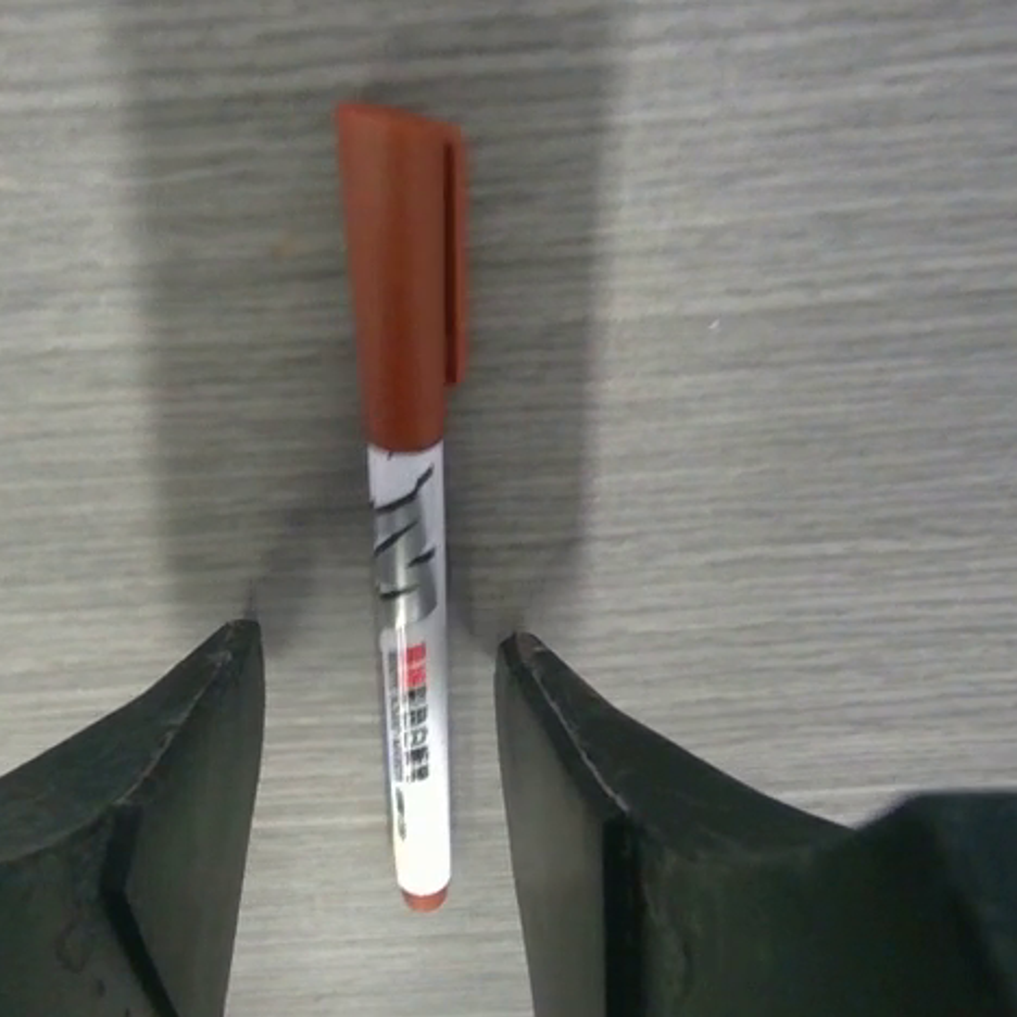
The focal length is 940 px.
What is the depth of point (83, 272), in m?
0.12
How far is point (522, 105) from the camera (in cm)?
10.7
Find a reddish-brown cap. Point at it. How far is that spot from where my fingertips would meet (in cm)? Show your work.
Where the fingertips would meet: at (378, 647), depth ≈ 14.9 cm
Reddish-brown cap: at (398, 151), depth ≈ 10.3 cm
Forward = object depth − fingertip depth = 10.3 − 14.9 = -4.6 cm
Right of the fingertips ≈ 0.3 cm
Down from the fingertips ≈ -6.0 cm
Distance = √(forward² + right² + down²) = √((-4.6)² + 0.3² + (-6.0)²) = 7.6 cm
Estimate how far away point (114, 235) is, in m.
0.11
